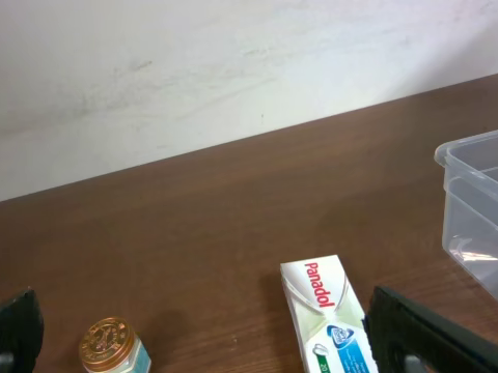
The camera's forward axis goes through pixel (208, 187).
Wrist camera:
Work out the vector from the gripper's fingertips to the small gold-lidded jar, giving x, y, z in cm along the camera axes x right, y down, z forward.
[-6.4, 8.0, 13.4]
